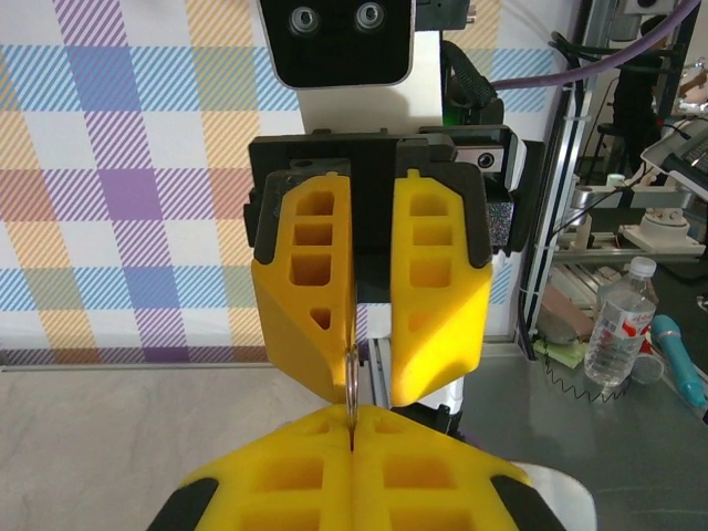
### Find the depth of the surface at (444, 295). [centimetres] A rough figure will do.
10 centimetres

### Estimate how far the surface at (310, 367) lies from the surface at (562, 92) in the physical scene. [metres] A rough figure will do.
0.70 metres

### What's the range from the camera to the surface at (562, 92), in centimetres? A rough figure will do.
65 centimetres

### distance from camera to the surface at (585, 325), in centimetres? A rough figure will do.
84 centimetres

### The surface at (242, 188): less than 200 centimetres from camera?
yes

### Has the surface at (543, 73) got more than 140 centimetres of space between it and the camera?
no

